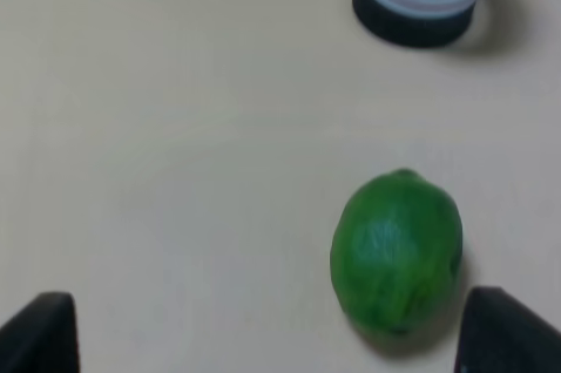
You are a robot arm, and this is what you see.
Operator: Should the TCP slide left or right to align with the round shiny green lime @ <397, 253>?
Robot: right
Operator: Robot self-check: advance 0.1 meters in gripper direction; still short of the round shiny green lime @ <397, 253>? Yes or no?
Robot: Yes.
